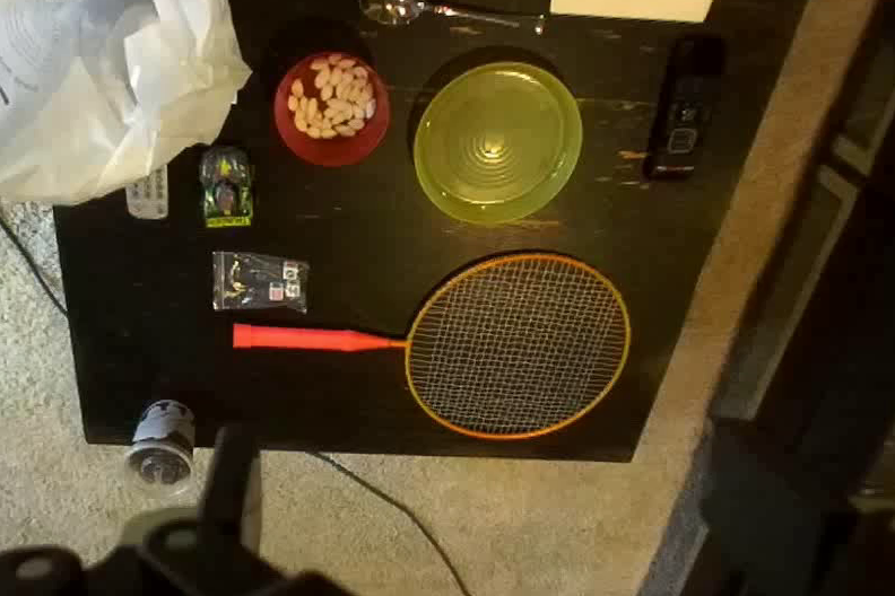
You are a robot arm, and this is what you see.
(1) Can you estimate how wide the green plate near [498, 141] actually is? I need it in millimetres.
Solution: 189mm.
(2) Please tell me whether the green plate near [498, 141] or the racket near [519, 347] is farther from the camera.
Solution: The racket.
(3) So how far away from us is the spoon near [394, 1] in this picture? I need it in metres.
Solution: 0.840m.
